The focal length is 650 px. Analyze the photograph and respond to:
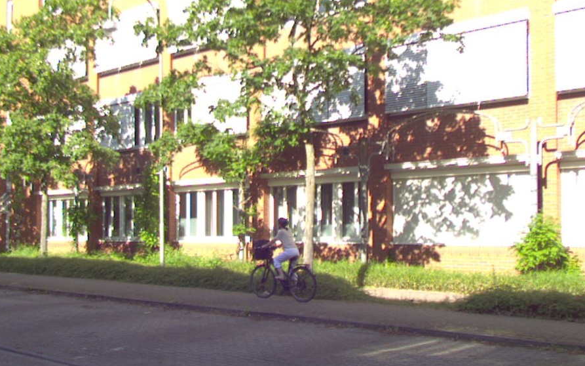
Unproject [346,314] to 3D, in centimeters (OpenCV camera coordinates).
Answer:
(92, 221, 1131)

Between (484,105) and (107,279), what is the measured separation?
11397mm

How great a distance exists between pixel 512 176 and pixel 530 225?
135 cm

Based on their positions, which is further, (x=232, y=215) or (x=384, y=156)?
(x=232, y=215)

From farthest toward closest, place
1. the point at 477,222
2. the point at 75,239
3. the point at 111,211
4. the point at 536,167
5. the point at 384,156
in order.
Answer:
the point at 111,211, the point at 75,239, the point at 384,156, the point at 477,222, the point at 536,167

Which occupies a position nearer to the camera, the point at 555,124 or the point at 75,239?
the point at 555,124

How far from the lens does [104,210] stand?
1088 inches

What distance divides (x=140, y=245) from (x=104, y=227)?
14.8ft

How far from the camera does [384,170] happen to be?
1927 cm

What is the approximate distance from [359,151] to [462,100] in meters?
3.43

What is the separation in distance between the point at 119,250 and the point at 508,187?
51.9 ft

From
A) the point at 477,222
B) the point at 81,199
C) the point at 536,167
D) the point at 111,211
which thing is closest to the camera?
the point at 536,167

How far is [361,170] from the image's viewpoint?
18740 mm

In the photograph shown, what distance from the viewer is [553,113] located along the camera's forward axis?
16.6 metres

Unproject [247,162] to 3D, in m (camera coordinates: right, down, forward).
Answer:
(-1.46, -0.61, 20.99)

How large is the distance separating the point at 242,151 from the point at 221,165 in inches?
42.1

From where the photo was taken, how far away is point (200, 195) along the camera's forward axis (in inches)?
1125

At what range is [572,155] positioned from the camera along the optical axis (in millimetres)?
16226

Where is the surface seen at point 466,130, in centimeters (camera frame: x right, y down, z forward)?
(462, -136, 1801)

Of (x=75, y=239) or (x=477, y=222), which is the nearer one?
(x=477, y=222)

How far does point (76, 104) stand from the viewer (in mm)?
21148

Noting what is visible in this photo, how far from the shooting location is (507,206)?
1749 centimetres

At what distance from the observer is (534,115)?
16925 mm
